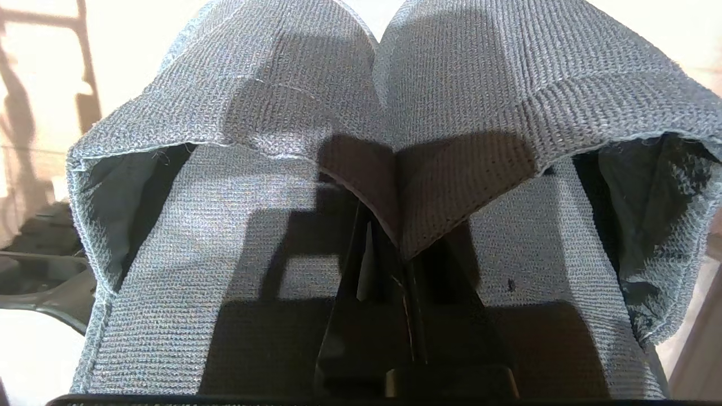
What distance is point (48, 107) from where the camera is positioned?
436 millimetres

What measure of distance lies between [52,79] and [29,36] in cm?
4.8

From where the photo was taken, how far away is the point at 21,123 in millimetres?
441

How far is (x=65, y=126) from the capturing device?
1.453ft

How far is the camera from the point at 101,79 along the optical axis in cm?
42.7

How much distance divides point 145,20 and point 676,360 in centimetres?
83.5

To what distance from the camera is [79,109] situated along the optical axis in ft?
1.435

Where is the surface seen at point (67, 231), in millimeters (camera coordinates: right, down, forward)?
(-399, 37, 486)

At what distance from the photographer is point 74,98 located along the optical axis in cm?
43.3

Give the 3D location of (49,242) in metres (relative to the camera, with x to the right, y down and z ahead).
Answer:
(-0.426, 0.052, 0.489)

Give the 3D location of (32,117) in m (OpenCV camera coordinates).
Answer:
(-0.403, -0.105, 0.439)

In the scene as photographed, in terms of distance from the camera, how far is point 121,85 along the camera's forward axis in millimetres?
429

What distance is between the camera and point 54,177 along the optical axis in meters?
0.463

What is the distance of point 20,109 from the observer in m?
0.436
